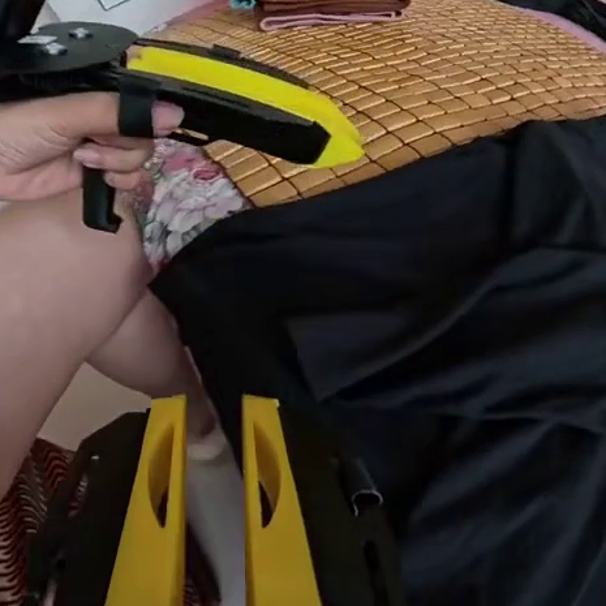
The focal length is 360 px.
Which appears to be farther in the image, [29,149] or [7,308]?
[7,308]

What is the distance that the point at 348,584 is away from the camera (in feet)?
0.182

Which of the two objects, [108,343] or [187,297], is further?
[108,343]

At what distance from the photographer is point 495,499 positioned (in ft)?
0.571

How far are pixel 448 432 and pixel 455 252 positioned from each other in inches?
5.00

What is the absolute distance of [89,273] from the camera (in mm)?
288

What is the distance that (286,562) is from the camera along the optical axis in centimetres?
5.8

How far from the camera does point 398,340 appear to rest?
220 mm

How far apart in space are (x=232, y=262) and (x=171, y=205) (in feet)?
0.385

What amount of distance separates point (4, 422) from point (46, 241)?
0.158 m

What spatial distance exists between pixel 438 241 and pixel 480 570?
21.3cm

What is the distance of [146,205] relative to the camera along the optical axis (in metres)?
0.352

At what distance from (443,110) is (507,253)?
0.199 m

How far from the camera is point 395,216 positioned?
0.281m

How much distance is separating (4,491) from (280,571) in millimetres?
310

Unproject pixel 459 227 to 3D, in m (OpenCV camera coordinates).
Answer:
(0.118, -0.060, 0.272)

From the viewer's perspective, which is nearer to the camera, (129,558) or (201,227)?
(129,558)

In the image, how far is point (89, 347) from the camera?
0.991ft

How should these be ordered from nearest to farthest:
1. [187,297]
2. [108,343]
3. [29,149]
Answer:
1. [29,149]
2. [187,297]
3. [108,343]

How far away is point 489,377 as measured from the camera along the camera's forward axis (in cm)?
20.0

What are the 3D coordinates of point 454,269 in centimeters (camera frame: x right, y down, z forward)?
(10.5, -2.7, 25.2)

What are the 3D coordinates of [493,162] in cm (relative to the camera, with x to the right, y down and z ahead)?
(16.8, -12.8, 29.9)

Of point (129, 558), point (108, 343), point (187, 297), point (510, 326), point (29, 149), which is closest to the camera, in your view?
point (129, 558)
